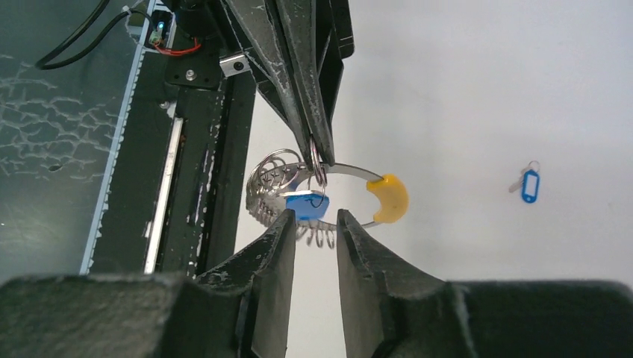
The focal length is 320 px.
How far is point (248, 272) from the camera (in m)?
0.08
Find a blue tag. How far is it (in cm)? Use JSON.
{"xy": [531, 177], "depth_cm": 45.4}
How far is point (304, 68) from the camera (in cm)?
13.2
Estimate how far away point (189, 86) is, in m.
0.43
